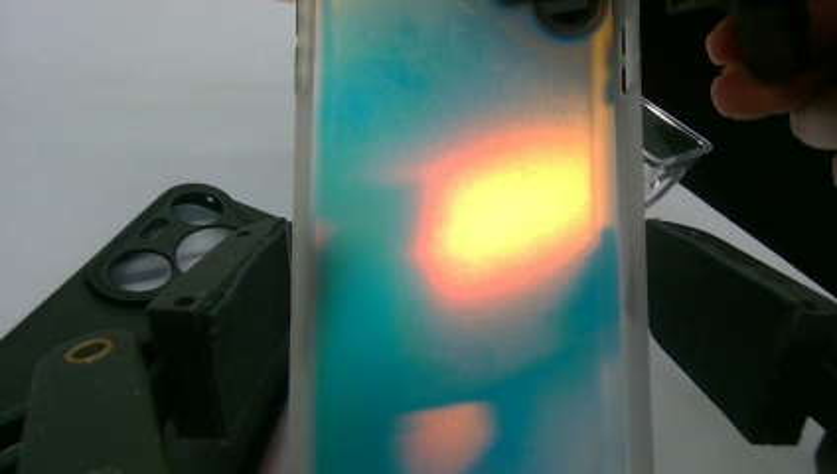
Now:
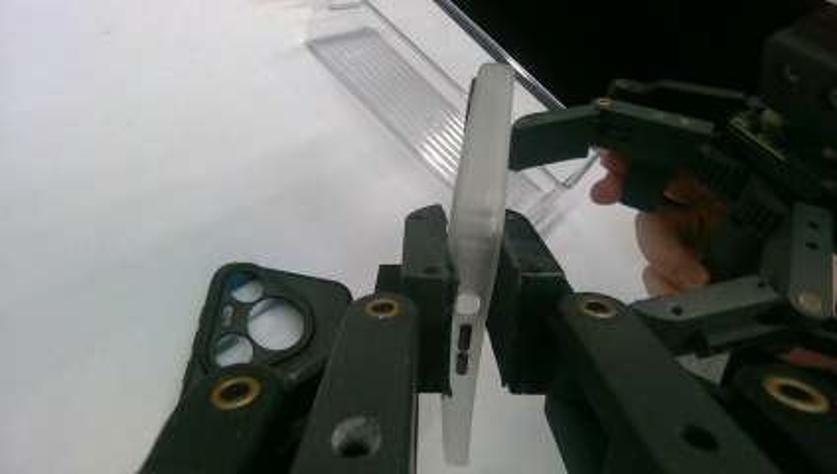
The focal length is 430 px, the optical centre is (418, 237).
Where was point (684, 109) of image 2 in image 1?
moved
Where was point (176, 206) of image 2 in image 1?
[159, 134]
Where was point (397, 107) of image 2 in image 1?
hidden
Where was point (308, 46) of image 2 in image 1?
hidden
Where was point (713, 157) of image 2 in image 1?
moved
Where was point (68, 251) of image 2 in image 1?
[6, 143]
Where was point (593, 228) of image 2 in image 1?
hidden
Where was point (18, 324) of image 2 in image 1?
out of view
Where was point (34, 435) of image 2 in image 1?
out of view
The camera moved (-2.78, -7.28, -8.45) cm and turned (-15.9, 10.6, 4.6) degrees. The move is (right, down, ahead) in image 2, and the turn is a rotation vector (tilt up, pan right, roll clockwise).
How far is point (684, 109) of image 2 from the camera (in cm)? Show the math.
Same point in image 1: it moved, so can't triangulate
Depth ≈ 18.9 cm
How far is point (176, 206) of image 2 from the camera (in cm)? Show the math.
Same point in image 1: (159, 134)
Lens distortion: small
With the camera's turn undone = (159, 134) rotated by (15.9, -10.6, -4.6) degrees = (-23, -2)
Shift in y = -2 - 206 = -208 px
Pixels from centre = -2 - 237 = -239 px
Depth = (focal length · move down - pixels from centre · move ahead) / shift = (430 · (-7.28) - (-239) · (-8.45)) / (-208) = (-3130.4 - 2019.55) / (-208) = -5149.95 / (-208) = 24.8 cm
